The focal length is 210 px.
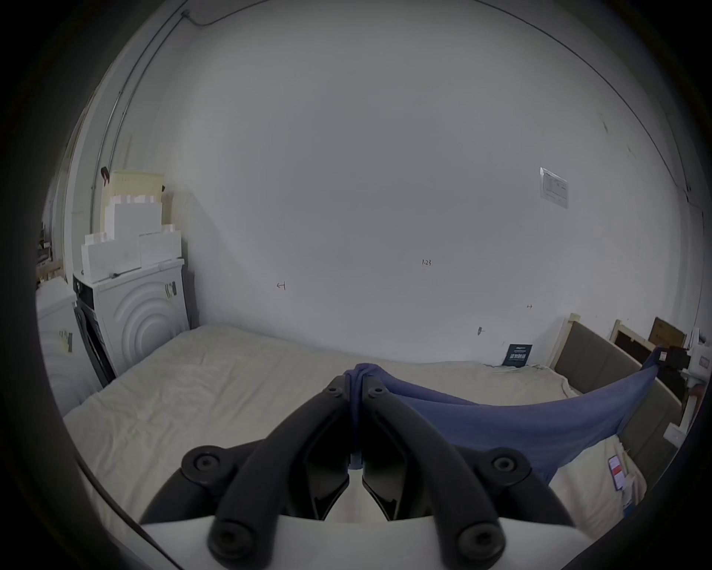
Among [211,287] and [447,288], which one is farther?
[211,287]

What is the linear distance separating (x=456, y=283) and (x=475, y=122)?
762 millimetres

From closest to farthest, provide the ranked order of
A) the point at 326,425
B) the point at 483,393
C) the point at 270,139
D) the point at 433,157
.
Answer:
the point at 326,425, the point at 483,393, the point at 433,157, the point at 270,139

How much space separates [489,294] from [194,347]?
1.363m

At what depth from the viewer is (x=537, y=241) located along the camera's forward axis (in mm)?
752

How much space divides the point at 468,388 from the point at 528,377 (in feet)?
1.318

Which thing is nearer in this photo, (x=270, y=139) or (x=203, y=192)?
(x=270, y=139)

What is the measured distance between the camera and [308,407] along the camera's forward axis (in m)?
0.076

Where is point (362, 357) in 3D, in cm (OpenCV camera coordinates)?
(2.8, 33.3, 94.2)

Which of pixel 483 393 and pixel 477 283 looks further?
pixel 477 283

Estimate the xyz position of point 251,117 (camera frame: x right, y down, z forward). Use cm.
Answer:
(-54.2, -87.2, 76.9)

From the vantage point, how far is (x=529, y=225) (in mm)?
743

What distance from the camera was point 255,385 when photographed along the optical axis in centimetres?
63.7

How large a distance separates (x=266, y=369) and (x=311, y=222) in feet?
2.098

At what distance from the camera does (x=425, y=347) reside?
3.092 feet

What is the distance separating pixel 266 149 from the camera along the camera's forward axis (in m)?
0.811

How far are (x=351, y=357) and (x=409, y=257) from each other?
517mm

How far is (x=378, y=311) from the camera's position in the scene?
92.9 cm

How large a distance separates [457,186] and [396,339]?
73.7 centimetres

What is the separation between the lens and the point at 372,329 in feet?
3.128

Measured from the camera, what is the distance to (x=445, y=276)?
2.809 ft

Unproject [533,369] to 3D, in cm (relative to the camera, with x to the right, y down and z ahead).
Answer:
(96.3, 45.8, 81.6)

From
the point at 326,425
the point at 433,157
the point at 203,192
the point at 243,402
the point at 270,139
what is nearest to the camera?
the point at 326,425
